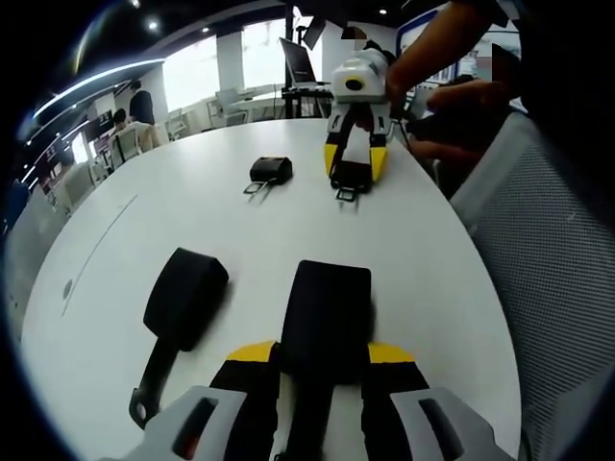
Input: What's the distance from my viewpoint to point (x=187, y=185)? Measure in centimetres.
Output: 28.3 centimeters
Input: Does point (x=471, y=213) appear deeper in the image than point (x=276, y=273)?
Output: yes
Input: Need the farther of point (x=318, y=203) and point (x=478, y=335) from the camera.
Output: point (x=318, y=203)
Input: Does the gap between the lens and point (x=173, y=339) exceed 4.3 centimeters?
Output: yes
